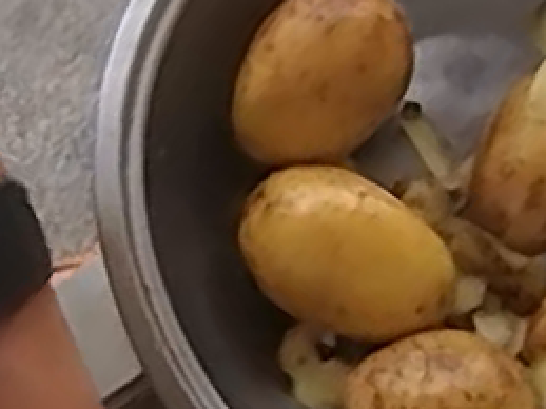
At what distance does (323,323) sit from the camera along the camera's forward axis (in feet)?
1.29

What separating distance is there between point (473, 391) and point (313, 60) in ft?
0.38

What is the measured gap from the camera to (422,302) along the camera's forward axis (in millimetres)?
391

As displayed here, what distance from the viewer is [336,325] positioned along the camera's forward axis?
392mm

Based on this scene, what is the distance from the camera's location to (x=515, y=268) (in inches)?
16.31

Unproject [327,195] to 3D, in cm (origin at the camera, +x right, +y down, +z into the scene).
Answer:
(1.8, -0.3, 39.0)

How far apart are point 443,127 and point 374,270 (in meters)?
0.08

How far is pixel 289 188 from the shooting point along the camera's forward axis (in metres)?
0.39

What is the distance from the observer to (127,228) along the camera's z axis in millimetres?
366

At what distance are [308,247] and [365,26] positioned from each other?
0.246 ft

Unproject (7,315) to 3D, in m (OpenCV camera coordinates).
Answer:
(-0.071, 0.030, 0.322)

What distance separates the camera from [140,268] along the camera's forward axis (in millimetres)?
364

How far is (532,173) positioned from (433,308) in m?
0.06

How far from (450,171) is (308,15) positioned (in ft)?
0.28

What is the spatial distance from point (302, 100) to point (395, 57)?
36mm

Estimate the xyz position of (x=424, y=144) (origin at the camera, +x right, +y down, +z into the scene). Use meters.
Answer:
(0.056, -0.022, 0.443)

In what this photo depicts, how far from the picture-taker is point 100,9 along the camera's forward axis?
130.1 cm

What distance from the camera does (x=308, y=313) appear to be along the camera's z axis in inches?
15.50
